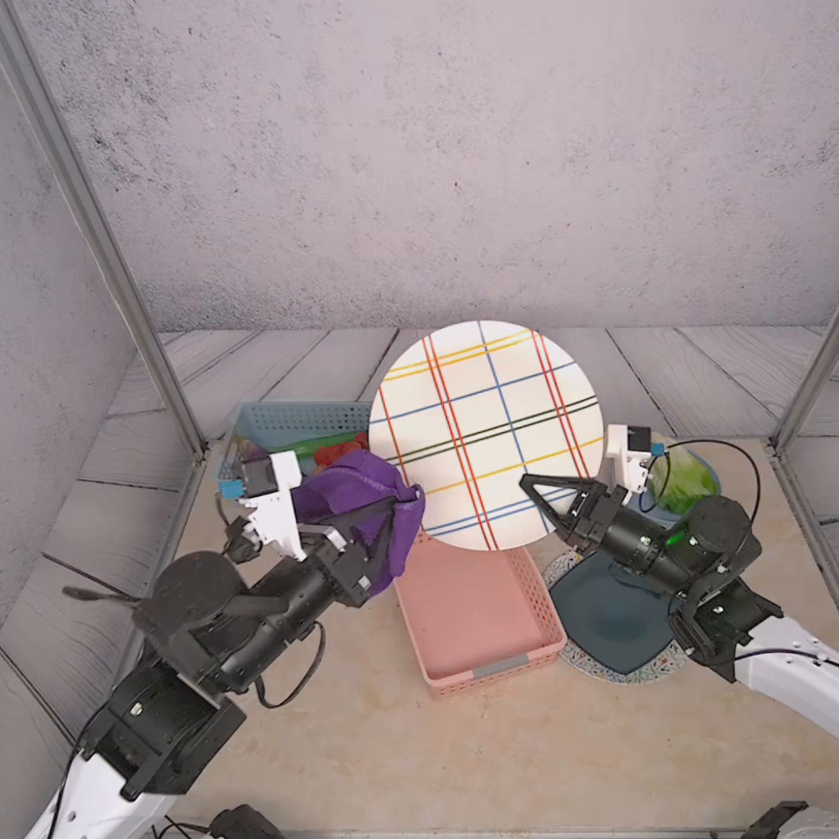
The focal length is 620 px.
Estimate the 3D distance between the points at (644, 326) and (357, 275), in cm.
49.8
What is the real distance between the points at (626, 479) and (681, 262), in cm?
52.8
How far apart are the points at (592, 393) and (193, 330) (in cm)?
75.3
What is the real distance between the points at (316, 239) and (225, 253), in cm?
14.7
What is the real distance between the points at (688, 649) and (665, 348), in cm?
67.5
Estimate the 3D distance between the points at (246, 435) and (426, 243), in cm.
52.1
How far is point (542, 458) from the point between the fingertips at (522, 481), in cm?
3.4
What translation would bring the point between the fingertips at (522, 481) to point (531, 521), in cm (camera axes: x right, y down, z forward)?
0.9, 4.2, -0.8
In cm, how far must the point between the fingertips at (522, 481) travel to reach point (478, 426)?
7.7
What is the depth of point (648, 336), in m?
1.091
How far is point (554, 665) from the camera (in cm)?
92.4
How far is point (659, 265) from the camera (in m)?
0.995
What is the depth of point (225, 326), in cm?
107.5
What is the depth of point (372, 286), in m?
1.025
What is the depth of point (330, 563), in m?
0.491
